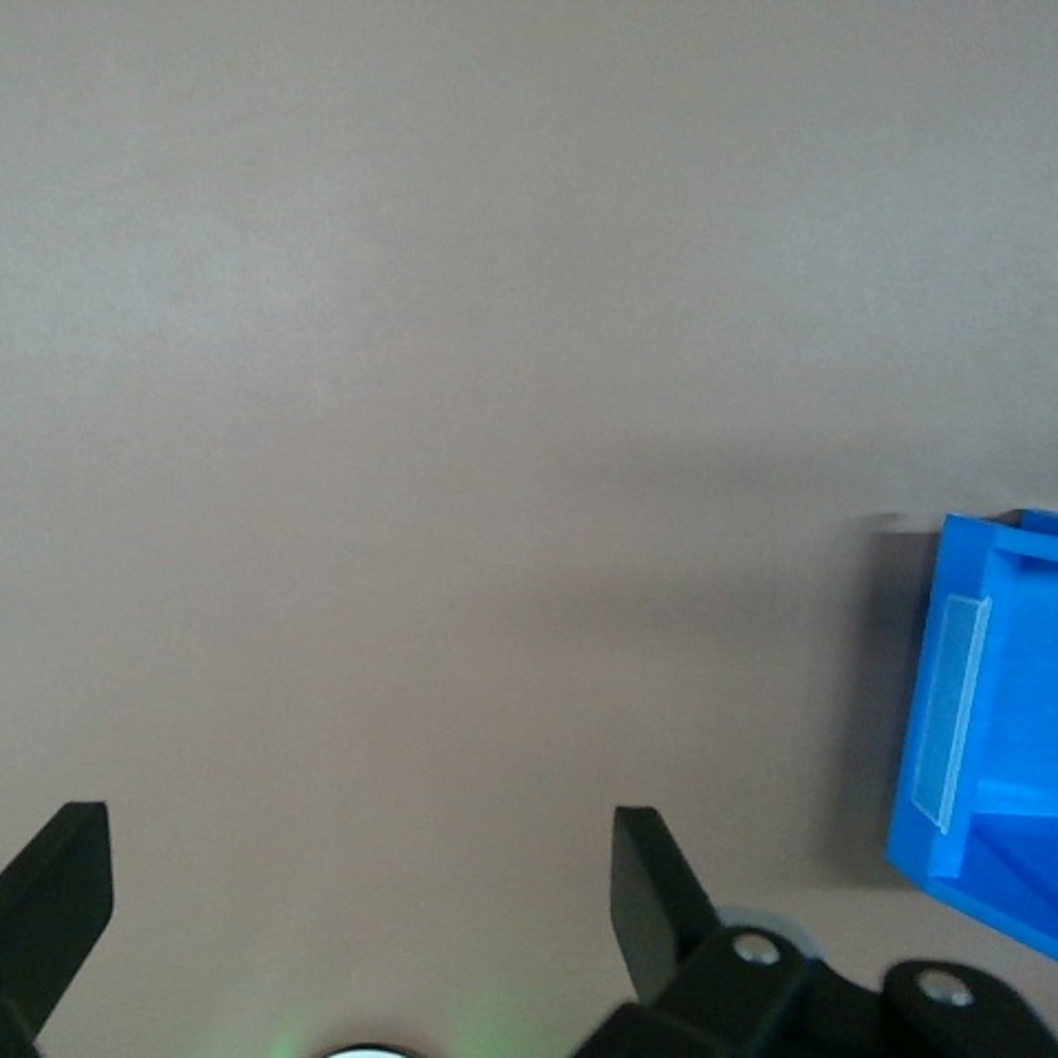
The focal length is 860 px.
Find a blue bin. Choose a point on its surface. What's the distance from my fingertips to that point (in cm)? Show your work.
Where the fingertips would meet: at (362, 861), depth ≈ 16.4 cm
Blue bin: at (1006, 799), depth ≈ 60.0 cm
Forward = object depth - fingertip depth = 60.0 - 16.4 = 43.6 cm
Right of the fingertips ≈ 42.9 cm
Down from the fingertips ≈ 12.3 cm
Total distance = √(forward² + right² + down²) = √(43.6² + 42.9² + 12.3²) = 62.4 cm
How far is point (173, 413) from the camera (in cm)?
58.8
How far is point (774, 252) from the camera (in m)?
0.54
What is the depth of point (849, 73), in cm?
51.9
